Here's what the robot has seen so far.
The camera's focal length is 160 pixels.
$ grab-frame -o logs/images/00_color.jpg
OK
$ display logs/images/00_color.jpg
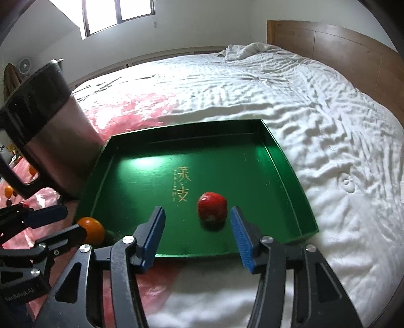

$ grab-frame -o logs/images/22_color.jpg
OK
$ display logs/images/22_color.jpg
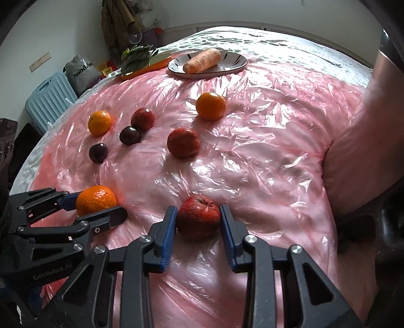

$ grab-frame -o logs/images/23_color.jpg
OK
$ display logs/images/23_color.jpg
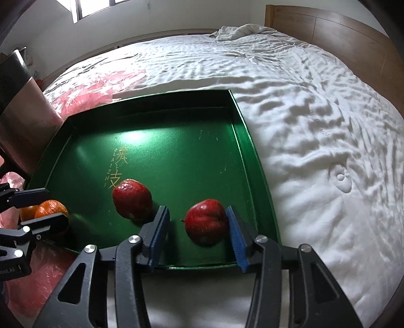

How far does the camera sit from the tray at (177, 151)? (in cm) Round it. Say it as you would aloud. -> eighteen centimetres
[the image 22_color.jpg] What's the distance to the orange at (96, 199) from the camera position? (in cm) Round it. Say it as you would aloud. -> twelve centimetres
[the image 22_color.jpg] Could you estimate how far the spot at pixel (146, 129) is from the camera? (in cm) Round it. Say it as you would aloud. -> twenty centimetres
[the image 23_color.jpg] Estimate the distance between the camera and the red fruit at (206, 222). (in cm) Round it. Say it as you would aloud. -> ten centimetres
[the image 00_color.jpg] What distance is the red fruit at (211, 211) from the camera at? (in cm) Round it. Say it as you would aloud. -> sixteen centimetres
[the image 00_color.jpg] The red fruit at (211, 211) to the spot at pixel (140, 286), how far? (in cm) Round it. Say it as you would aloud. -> eleven centimetres
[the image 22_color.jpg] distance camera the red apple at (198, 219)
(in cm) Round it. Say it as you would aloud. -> ten centimetres
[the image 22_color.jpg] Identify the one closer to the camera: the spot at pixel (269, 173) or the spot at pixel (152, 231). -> the spot at pixel (152, 231)
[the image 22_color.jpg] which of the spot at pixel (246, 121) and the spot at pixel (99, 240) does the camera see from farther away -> the spot at pixel (246, 121)
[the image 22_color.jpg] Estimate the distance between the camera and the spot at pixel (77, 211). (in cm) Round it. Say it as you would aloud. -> eleven centimetres
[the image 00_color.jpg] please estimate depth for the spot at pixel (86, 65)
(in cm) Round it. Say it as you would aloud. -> one hundred twenty-four centimetres
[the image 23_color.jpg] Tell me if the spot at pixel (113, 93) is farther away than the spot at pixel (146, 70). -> no
